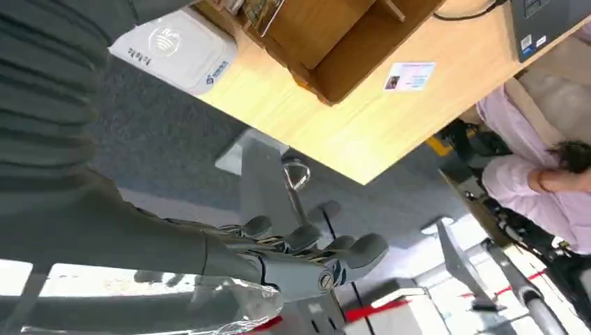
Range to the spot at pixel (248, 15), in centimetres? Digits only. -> 29.3
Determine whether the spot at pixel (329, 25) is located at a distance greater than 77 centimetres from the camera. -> no
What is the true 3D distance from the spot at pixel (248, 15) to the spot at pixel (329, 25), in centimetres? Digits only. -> 13.0
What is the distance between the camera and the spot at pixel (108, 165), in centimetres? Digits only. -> 134.6
